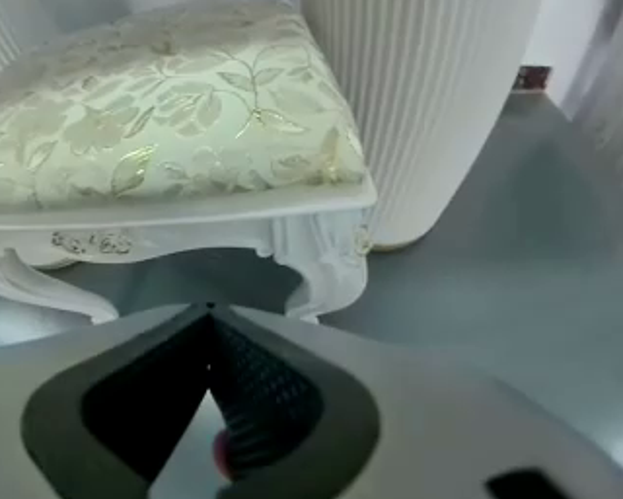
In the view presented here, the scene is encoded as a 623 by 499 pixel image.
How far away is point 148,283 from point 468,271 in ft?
1.906

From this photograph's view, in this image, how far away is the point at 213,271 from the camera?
0.509 metres

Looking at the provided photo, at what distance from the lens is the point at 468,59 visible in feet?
0.902

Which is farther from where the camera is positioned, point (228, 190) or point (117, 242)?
point (117, 242)

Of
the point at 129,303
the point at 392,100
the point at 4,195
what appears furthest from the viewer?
the point at 129,303

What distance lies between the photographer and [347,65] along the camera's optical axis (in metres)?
0.305

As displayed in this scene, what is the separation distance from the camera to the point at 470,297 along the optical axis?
0.546 m

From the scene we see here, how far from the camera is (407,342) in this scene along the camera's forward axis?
50.2 centimetres

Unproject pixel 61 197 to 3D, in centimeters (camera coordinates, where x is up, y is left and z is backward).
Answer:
(1.9, 12.0, -10.8)

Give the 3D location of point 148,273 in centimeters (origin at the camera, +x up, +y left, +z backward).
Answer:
(-5.8, 29.1, -49.5)

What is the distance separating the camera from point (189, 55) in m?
0.137

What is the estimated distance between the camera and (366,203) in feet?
0.452

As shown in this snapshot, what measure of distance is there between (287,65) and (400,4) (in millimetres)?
187

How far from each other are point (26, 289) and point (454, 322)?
61.5 centimetres

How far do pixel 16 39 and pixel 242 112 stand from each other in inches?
15.30

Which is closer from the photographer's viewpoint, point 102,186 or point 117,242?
point 102,186

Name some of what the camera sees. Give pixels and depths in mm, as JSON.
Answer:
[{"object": "stool", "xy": [158, 117], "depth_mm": 118}]

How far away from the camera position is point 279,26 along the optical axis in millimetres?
165
